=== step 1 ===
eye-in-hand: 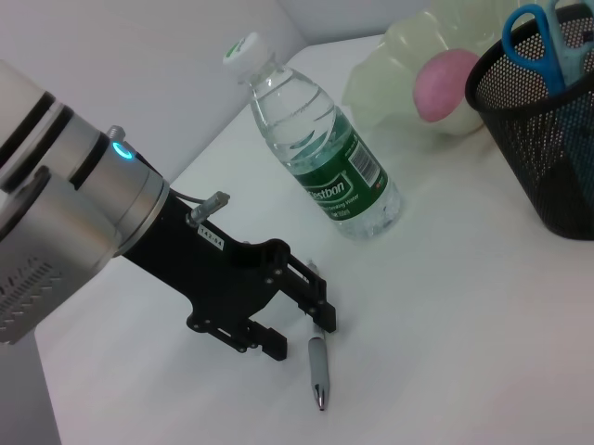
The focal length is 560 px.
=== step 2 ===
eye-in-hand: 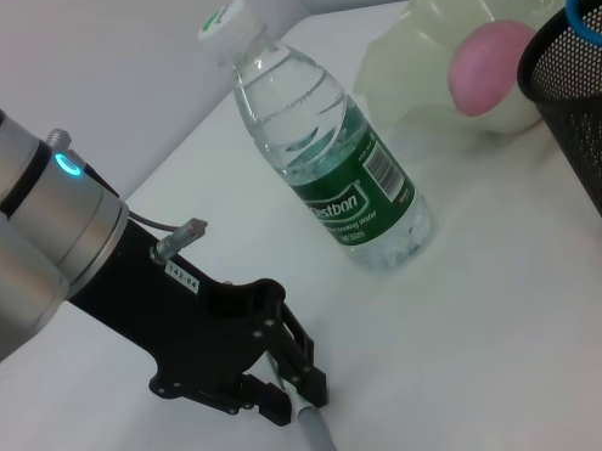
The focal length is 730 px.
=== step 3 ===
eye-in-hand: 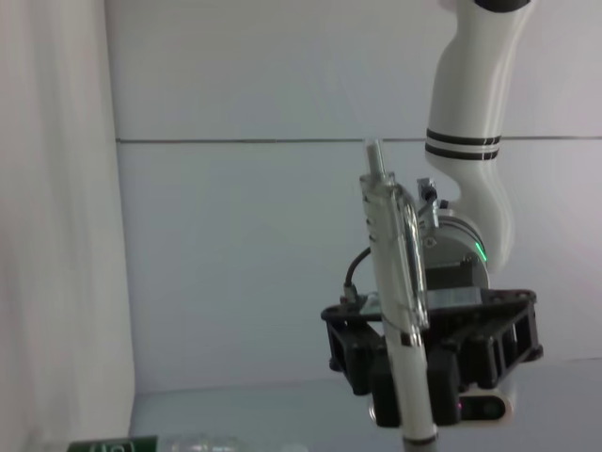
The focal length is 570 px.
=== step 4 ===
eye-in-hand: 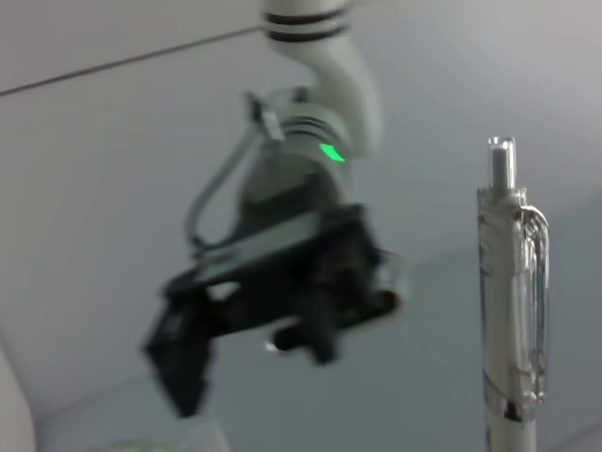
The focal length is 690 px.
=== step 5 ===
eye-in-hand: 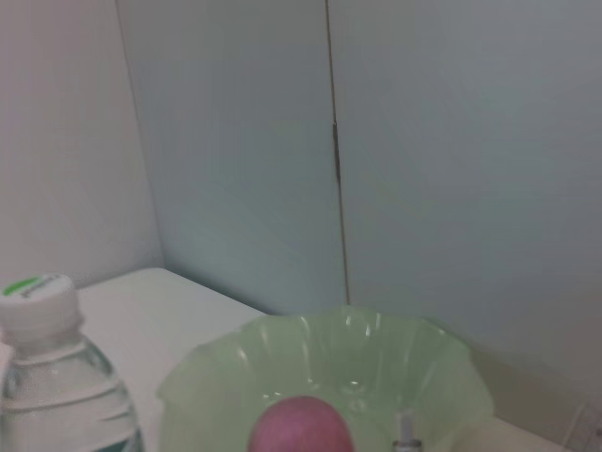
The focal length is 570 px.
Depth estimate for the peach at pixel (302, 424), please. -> 32.6cm
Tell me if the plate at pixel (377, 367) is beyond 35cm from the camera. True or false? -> true
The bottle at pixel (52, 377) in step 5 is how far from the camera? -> 23.8cm
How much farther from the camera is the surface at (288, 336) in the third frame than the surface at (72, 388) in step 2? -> 27.7cm
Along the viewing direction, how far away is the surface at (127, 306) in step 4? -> 87.7cm
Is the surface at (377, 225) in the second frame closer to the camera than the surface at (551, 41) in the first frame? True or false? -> false
